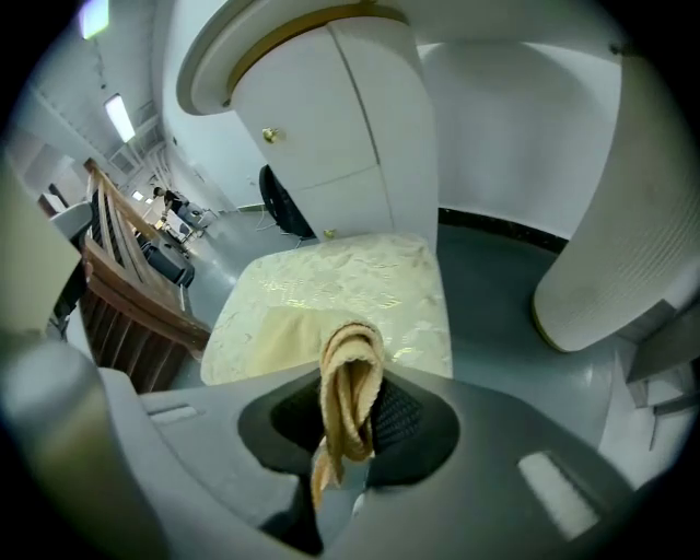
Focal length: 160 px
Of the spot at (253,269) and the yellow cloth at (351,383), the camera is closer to the yellow cloth at (351,383).
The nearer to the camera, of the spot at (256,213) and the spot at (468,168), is the spot at (468,168).
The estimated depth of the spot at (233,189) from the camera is 183.9 centimetres.
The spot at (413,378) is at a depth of 7.4 centimetres.
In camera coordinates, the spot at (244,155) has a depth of 111.8 centimetres.
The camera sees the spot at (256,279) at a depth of 25.7 centimetres.
